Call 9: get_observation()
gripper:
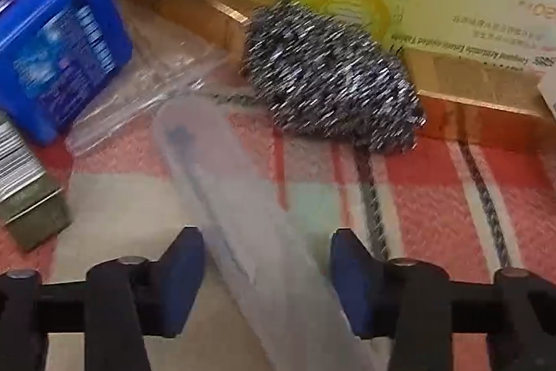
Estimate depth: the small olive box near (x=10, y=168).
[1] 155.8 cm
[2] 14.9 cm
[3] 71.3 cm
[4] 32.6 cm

2

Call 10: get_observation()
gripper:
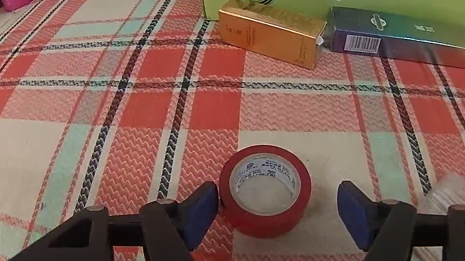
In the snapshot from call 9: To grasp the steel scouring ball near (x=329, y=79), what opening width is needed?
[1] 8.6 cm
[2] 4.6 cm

2

